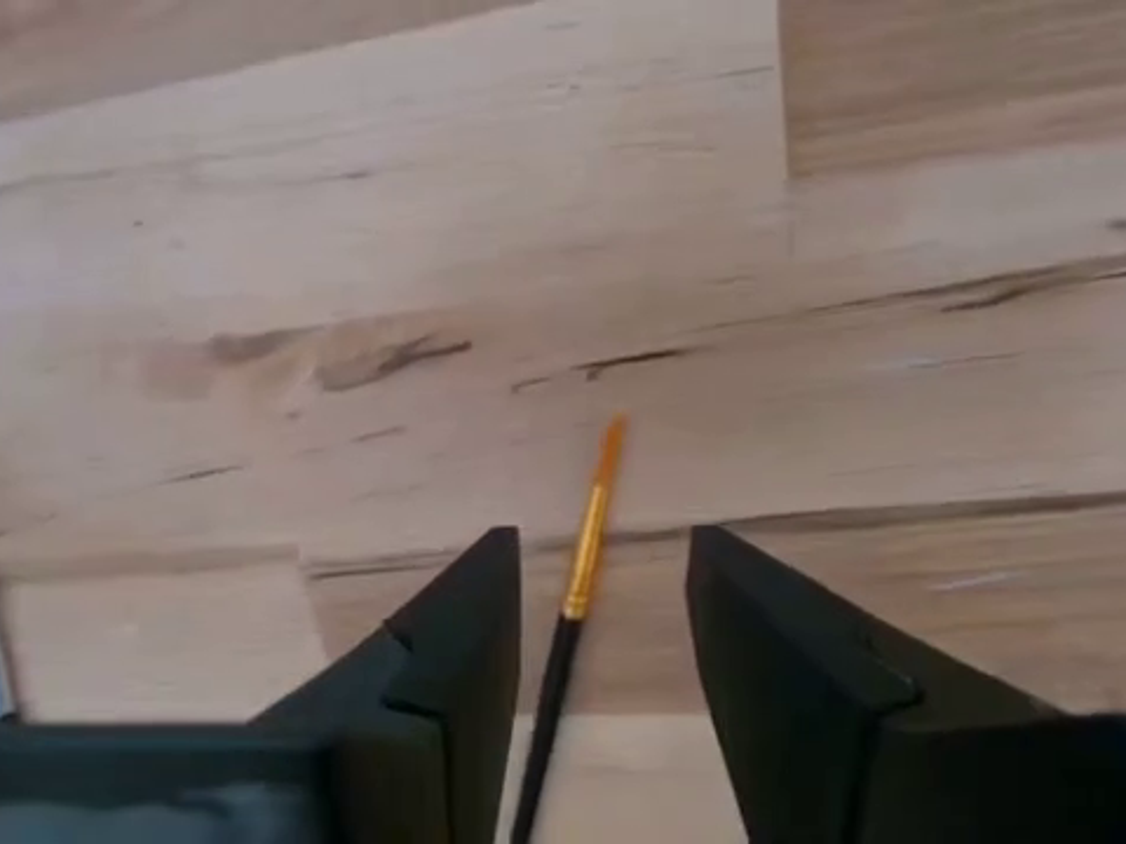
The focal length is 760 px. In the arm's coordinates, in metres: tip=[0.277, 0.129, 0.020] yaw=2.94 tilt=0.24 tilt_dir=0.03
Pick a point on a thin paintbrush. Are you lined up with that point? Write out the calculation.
Thin paintbrush: at (589, 545)
Spot straight below the gripper: (639, 467)
Gap right in the picture ≈ -0.008 m
Gap up in the picture ≈ -0.017 m
Picture right, in the arm's axes = (cos(yaw), sin(yaw)) = (cos(2.94), sin(2.94)) = (-0.980, 0.200)
Picture up, in the arm's axes = (-sin(yaw), cos(yaw)) = (-0.200, -0.980)
Move = gap right × picture right + gap up × picture up = -0.008 × (-0.980, 0.200) + (-0.017) × (-0.200, -0.980) = (0.011, 0.015) m
Goal = tip + move = (0.277, 0.129) + (0.011, 0.015) = (0.288, 0.144) m
Distance to move = √(0.011² + 0.015²) = 0.019 m
Lined up (within 0.02 m)? 0.019 < 0.02, so yes
